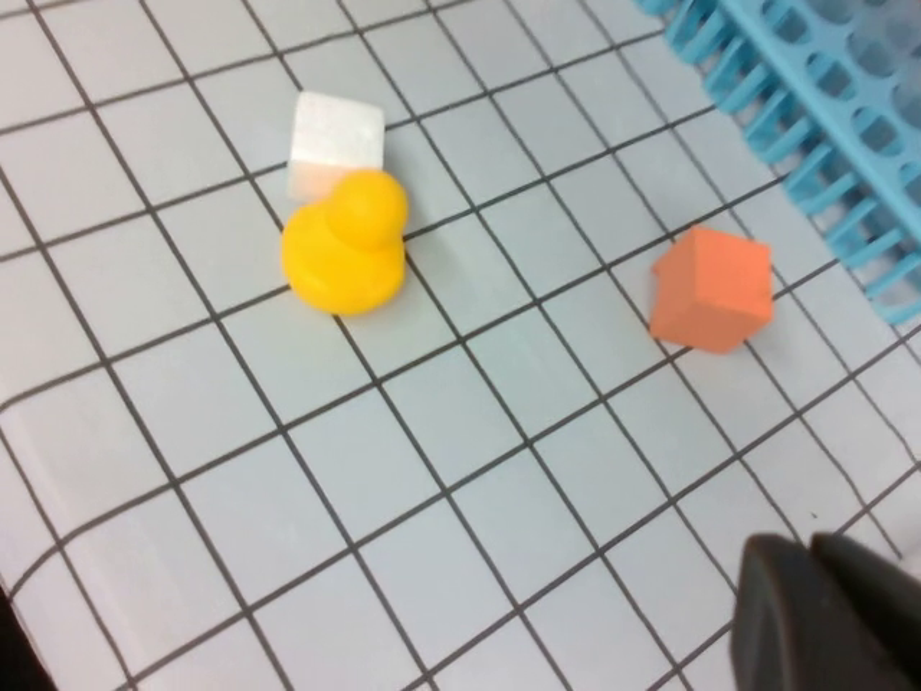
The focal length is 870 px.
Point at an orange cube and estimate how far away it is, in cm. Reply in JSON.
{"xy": [711, 287], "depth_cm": 34.0}
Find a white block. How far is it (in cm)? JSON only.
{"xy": [336, 138], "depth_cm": 32.7}
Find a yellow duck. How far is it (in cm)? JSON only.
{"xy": [346, 245], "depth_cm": 31.3}
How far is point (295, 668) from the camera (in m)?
0.279
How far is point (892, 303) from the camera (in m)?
0.409
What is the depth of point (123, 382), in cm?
29.7
